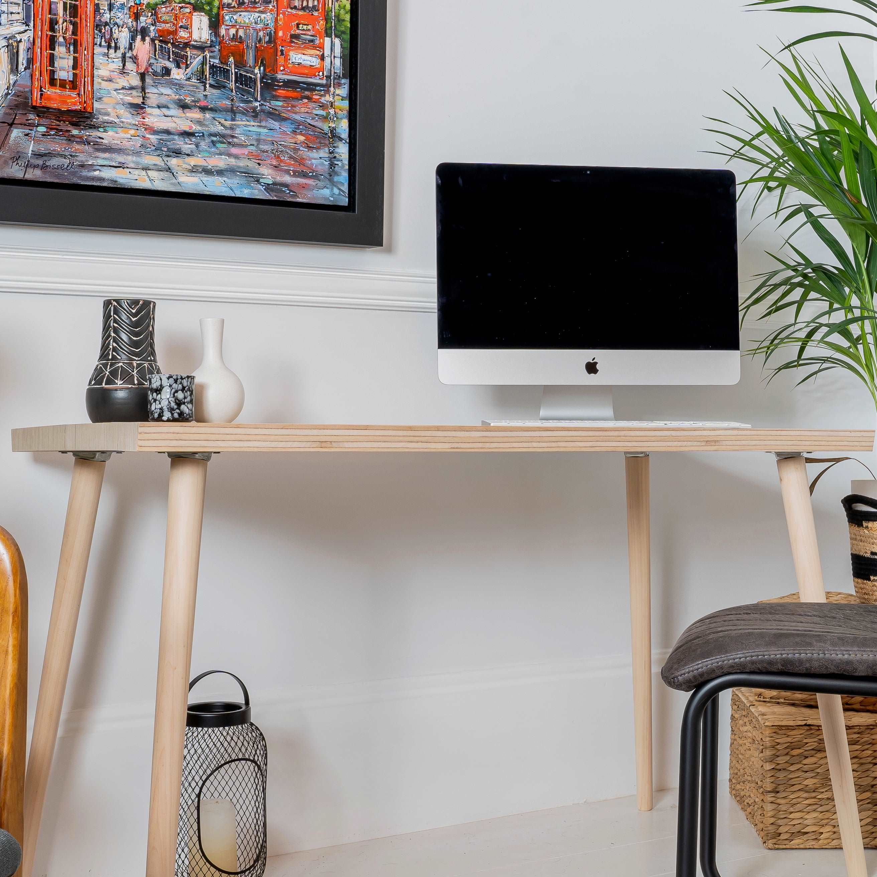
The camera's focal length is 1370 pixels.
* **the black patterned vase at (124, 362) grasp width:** 0.10 metres
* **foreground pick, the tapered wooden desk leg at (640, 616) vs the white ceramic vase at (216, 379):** the white ceramic vase
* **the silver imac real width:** 0.54 metres
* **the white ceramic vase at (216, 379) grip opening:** 0.07 metres
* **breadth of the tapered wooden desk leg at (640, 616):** 0.04 metres
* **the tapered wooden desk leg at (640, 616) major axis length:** 0.69 metres
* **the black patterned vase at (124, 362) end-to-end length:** 0.20 metres
